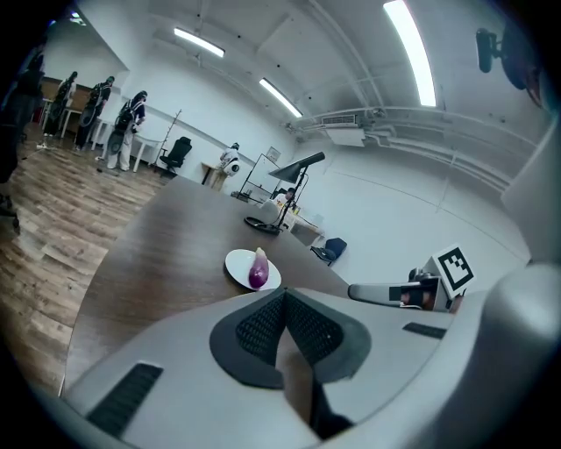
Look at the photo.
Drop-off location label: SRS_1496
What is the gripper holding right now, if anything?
Nothing, it's empty
From this vantage point, how far off is the spot at [401, 230]? [metres] Round it. Just the number.
1.7
Determine the distance from the spot at [182, 231] to the eggplant @ [259, 271]. [metres] Round it. Just the number.
0.2
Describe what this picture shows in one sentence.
A wide-angle view from a gripper shows a dark table with a purple eggplant on a white plate and a black lamp, in a white room with a wood-look floor and several robots in the background.
Distance, the spot at [321, 176] to the spot at [327, 209]? [metres] Round it. Just the number.
1.0
What's the distance to the eggplant @ [259, 271] from the camera position? [metres] Round it. Just the number.
0.3
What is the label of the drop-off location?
The drop-off location is labelled SRS_1496.
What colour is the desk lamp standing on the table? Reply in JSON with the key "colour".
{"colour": "black"}
